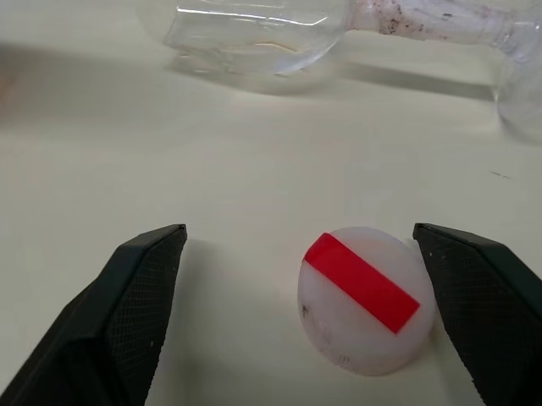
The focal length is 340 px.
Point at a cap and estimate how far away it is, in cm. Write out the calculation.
Location: (366, 298)
Endpoints: (367, 227), (367, 374)
Span in pixels = 374 - 227 = 147 px
Real span ≈ 3.8 cm
Depth = focal length * real span / span in pixels = 340 * 3.8 / 147 = 8.8 cm
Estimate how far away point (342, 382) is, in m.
0.09
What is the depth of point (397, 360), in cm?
7.9
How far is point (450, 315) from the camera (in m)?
0.08
